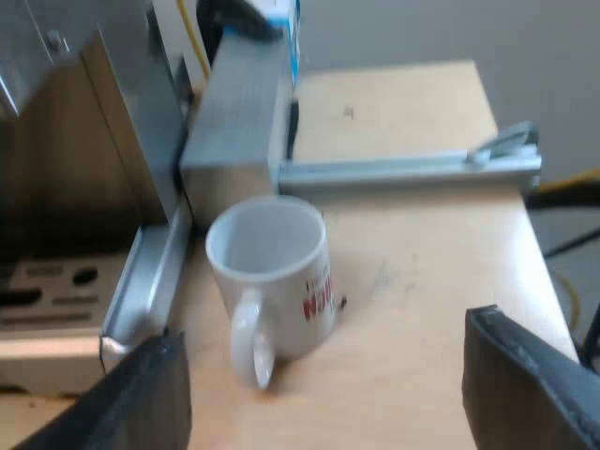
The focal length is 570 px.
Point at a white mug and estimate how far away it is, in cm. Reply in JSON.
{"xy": [267, 253], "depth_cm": 44.4}
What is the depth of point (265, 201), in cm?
41.5
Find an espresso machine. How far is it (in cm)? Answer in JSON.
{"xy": [97, 219], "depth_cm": 46.5}
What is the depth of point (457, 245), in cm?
49.0
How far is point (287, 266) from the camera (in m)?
0.46
